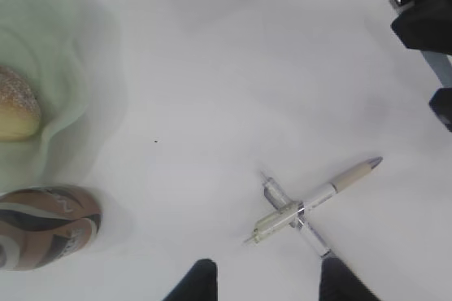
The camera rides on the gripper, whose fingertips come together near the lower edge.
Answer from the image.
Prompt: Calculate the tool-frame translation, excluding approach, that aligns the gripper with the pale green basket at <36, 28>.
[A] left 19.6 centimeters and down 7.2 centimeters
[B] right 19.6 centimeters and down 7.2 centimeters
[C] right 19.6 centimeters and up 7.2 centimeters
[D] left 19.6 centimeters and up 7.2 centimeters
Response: [D] left 19.6 centimeters and up 7.2 centimeters

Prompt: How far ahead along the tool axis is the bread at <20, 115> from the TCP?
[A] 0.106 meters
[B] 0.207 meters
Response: [B] 0.207 meters

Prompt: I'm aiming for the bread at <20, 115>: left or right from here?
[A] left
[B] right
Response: [A] left

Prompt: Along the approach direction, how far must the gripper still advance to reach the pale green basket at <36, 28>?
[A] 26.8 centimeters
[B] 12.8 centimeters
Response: [A] 26.8 centimeters

